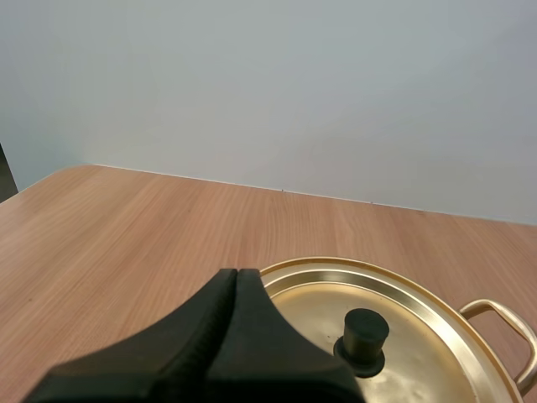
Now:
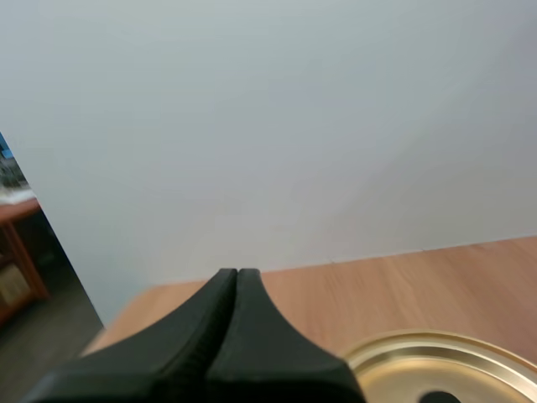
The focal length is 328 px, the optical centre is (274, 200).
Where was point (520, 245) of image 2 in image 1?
[457, 221]
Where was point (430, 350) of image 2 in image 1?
[363, 279]
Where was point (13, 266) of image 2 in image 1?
out of view
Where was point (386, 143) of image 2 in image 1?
[376, 82]
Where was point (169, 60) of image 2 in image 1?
out of view
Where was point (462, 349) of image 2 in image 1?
[393, 284]
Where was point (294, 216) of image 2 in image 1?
[259, 131]
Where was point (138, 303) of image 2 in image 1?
[65, 177]
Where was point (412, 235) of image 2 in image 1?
[367, 185]
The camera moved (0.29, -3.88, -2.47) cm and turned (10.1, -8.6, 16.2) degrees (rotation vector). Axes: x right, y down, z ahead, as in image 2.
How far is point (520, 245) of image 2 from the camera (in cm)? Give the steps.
Same point in image 1: (457, 221)
Lens distortion: small
Without the rotation = (457, 221) rotated by (-10.1, 8.6, -16.2) degrees = (538, 218)
Parallax in y = 218 − 245 = -27 px
Pixels from centre = 218 − 200 = 18 px
Depth = (focal length × move down − pixels from centre × move ahead) / parallax = (328 × (-3.88) − 18 × (-2.47)) / (-27) = (-1272.64 − (-44.46)) / (-27) = -1228.18 / (-27) = 45.5 cm
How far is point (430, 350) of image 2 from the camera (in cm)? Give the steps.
Same point in image 1: (363, 279)
Lens distortion: small
Without the rotation = (363, 279) rotated by (-10.1, 8.6, -16.2) degrees = (455, 310)
Parallax in y = 310 − 350 = -40 px
Pixels from centre = 310 − 200 = 110 px
Depth = (focal length × move down − pixels from centre × move ahead) / parallax = (328 × (-3.88) − 110 × (-2.47)) / (-40) = (-1272.64 − (-271.7)) / (-40) = -1000.94 / (-40) = 25.0 cm
